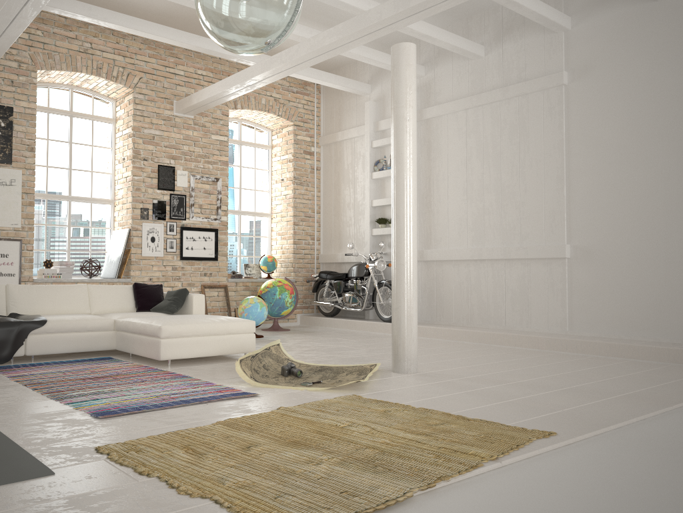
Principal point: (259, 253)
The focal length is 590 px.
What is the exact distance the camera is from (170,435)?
331 cm

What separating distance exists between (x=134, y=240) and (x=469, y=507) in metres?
7.31

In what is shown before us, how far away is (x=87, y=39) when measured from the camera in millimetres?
8666

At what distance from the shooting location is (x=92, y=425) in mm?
3545

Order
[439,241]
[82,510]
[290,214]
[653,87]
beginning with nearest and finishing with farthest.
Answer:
[82,510], [653,87], [439,241], [290,214]

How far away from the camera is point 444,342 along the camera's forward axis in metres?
8.20

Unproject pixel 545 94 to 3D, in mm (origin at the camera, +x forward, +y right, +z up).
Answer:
(7904, 3807, 2109)

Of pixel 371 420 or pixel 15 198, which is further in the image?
pixel 15 198

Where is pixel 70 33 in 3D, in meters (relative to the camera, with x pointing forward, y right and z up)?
(8.52, -2.71, 3.14)

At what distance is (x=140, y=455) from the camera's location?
294 centimetres

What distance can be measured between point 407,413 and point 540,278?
4.94 metres

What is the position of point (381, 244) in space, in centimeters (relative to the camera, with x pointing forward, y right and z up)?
(997, 204, 16)

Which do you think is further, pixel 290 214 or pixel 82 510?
pixel 290 214

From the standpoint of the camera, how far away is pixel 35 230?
29.0ft

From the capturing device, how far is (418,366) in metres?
5.96

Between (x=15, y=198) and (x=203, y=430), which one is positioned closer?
(x=203, y=430)

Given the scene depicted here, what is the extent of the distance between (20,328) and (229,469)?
3.95m

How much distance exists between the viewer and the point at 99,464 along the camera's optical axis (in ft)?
9.21

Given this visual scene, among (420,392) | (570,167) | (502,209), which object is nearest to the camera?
(420,392)

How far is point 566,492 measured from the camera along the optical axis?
2535 mm

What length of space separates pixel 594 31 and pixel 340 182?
4.68 meters

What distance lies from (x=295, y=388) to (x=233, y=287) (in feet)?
17.8

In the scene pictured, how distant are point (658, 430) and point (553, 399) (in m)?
0.82
